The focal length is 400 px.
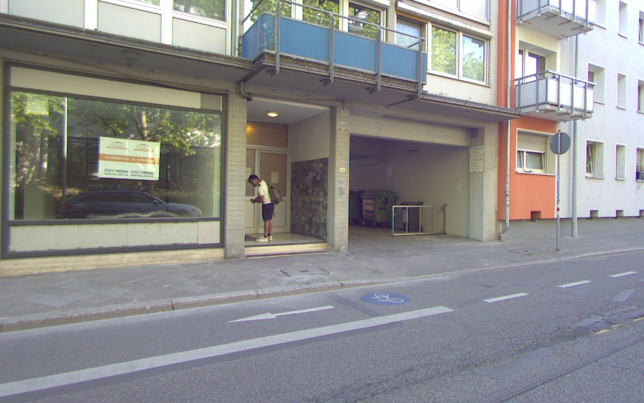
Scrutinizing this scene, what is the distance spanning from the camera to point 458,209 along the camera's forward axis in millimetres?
12918

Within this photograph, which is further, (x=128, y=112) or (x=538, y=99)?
(x=538, y=99)

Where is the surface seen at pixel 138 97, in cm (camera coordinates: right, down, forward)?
(-342, -187, 746)

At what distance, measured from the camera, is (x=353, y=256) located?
28.8 ft

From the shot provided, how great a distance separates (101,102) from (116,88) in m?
0.50

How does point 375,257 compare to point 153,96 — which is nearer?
point 153,96

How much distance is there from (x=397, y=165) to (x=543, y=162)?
5.20 metres

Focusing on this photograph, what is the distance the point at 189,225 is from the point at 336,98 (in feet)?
14.2

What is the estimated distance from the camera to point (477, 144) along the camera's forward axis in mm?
12035

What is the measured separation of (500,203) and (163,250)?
9657 millimetres

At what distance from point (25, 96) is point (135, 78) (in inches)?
69.5

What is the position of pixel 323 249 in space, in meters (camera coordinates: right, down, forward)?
(0.03, 1.09, 9.33)

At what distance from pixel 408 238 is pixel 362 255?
9.67 feet

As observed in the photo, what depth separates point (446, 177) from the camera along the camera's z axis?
43.9 ft

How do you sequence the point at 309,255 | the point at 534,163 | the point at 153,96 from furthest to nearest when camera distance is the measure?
the point at 534,163 > the point at 309,255 > the point at 153,96

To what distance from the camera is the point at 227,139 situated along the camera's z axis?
8162 millimetres

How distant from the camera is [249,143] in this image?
10922 millimetres

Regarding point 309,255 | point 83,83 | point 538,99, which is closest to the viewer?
point 83,83

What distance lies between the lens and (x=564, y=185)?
13.8 m

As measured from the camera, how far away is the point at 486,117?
11772 millimetres

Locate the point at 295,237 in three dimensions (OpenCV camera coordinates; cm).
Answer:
(-65, 87, 1004)

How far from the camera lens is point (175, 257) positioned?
7813 mm

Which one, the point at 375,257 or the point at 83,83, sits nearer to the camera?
the point at 83,83
